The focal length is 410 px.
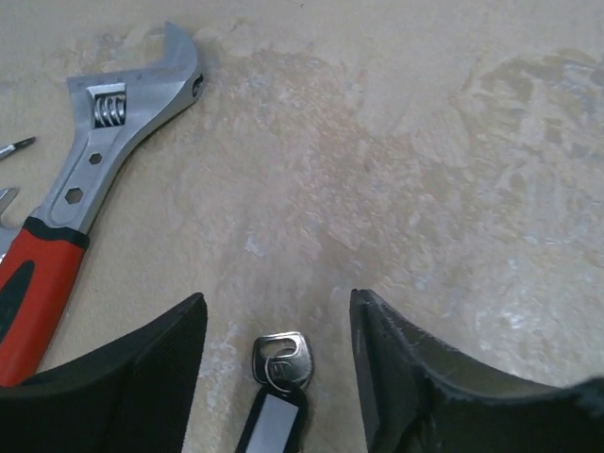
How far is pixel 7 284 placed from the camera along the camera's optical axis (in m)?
0.171

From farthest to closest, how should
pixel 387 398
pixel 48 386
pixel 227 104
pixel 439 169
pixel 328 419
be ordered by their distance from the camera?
pixel 227 104, pixel 439 169, pixel 328 419, pixel 387 398, pixel 48 386

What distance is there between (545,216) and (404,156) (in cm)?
6.8

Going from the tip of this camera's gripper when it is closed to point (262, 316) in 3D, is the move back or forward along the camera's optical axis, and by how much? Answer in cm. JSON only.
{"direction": "forward", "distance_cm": 2.6}

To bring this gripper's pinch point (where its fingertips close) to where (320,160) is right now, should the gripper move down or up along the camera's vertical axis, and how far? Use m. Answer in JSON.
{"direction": "up", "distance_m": 0.057}

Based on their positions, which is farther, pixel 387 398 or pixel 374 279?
pixel 374 279

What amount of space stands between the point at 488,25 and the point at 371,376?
0.668ft

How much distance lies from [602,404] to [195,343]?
0.372 feet

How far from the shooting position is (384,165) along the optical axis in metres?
0.194

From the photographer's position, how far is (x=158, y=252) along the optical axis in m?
0.187

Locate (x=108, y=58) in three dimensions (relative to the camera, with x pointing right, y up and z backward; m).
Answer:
(-0.110, 0.095, -0.230)

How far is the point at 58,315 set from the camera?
0.176 m

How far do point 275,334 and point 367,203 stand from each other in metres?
0.072

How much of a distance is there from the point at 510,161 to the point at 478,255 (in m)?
0.050

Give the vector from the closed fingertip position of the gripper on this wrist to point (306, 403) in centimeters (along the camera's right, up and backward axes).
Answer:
(0.8, -4.3, -0.8)

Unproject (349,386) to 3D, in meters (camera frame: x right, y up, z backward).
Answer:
(0.019, -0.064, -0.162)

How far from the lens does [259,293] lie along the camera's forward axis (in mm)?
177

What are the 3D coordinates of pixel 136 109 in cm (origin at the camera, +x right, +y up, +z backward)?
(-8.2, 5.8, -20.1)

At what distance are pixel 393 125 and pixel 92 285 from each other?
16.2 centimetres

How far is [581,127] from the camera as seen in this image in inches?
7.61

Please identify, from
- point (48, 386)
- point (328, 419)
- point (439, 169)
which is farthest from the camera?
point (439, 169)

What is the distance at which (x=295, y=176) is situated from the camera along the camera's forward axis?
0.195 meters

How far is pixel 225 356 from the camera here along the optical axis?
0.169 metres

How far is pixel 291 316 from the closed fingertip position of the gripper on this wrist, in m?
0.028

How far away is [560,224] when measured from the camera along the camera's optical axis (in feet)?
0.584

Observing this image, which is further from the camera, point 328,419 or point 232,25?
point 232,25

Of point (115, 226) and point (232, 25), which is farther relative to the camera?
point (232, 25)
